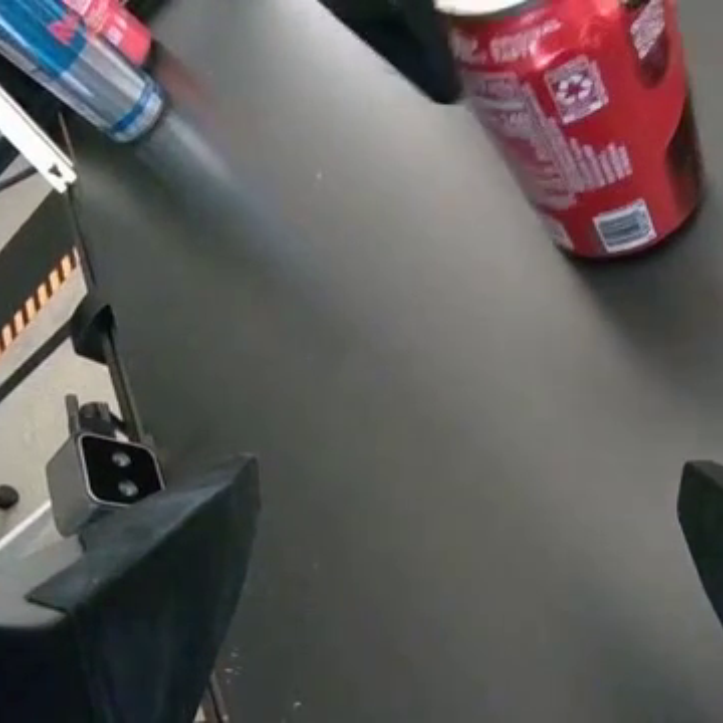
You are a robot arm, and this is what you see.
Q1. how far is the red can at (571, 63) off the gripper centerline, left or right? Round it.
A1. 3 cm right, more or less.

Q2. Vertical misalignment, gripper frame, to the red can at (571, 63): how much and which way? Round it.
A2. Offset is 7 cm up.

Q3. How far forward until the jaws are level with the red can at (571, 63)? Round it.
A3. Estimated 10 cm.

